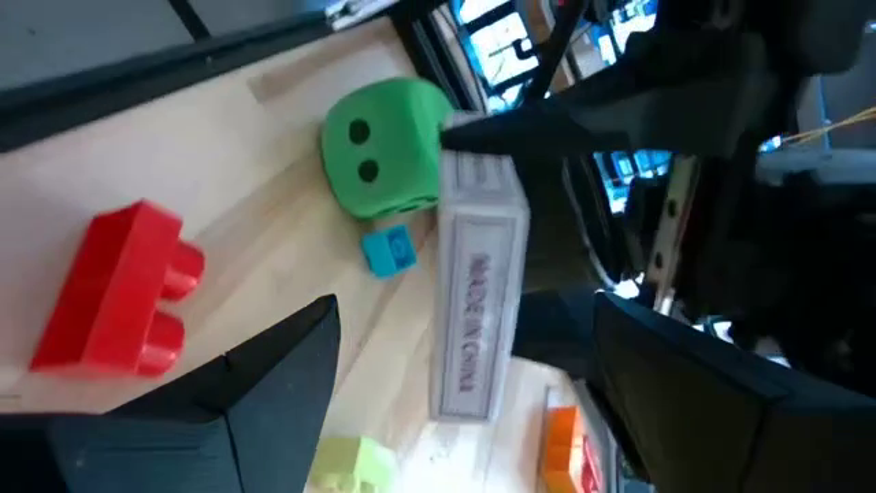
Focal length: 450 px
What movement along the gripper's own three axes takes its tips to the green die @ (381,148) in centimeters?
4.7 centimeters left, 1.2 centimeters up, 19.5 centimeters forward
